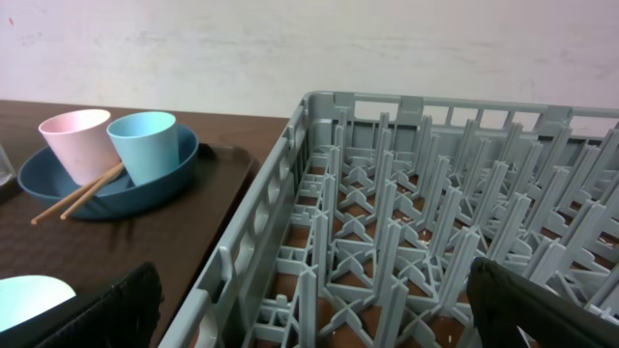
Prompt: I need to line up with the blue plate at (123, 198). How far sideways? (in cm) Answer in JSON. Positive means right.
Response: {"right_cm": -20}

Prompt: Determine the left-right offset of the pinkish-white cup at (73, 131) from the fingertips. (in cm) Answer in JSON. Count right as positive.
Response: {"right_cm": -26}

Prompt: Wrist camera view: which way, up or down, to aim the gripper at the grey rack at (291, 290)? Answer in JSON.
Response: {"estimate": "down"}

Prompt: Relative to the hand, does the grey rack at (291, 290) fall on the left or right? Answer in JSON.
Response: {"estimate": "left"}

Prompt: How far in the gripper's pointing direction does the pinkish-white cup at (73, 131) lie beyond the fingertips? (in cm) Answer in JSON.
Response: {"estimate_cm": 26}

